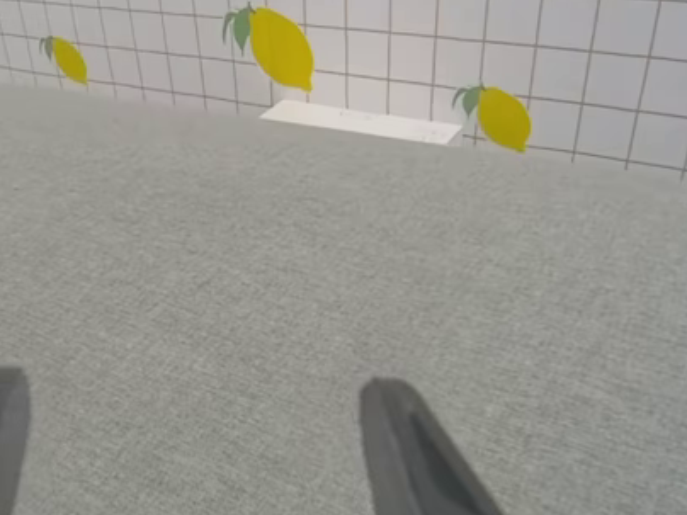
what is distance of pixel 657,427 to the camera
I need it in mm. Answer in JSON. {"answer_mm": 233}
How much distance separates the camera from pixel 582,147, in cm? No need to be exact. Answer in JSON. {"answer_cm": 88}
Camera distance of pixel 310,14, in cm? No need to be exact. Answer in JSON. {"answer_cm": 94}
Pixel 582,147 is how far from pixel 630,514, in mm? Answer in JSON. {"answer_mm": 712}
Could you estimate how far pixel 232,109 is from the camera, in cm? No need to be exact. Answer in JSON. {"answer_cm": 106}
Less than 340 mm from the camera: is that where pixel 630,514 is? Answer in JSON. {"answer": true}
